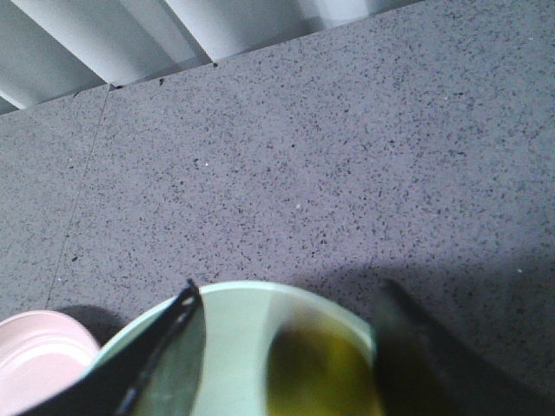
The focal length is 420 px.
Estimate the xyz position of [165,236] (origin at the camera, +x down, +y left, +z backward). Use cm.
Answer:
(2.2, 8.8, -33.5)

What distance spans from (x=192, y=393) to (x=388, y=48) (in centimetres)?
30.2

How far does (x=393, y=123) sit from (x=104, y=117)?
292mm

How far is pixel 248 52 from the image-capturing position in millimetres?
394

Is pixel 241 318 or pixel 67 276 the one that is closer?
pixel 241 318

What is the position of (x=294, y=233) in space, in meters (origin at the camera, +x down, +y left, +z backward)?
(0.017, -0.012, -0.292)

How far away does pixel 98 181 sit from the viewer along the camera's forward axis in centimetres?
39.5

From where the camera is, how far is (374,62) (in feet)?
1.084

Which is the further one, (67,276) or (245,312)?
(67,276)

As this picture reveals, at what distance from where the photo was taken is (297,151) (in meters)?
0.321

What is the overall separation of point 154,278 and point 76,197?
13.5 cm

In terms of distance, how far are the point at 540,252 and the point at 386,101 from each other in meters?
0.144

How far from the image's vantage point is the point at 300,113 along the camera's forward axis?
33.6cm

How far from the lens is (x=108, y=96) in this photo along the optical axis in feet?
1.468

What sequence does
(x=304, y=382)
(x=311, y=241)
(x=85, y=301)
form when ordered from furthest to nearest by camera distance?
1. (x=85, y=301)
2. (x=311, y=241)
3. (x=304, y=382)

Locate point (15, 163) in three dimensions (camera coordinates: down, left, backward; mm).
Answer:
(-48, 283, -464)

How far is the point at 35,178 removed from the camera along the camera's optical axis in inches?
17.22

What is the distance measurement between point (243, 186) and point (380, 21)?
176 mm

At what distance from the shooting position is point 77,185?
405mm

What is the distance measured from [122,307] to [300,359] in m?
0.205

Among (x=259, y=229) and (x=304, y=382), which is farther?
(x=259, y=229)

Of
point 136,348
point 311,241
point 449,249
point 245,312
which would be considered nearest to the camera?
point 136,348

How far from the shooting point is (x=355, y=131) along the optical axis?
31.0cm
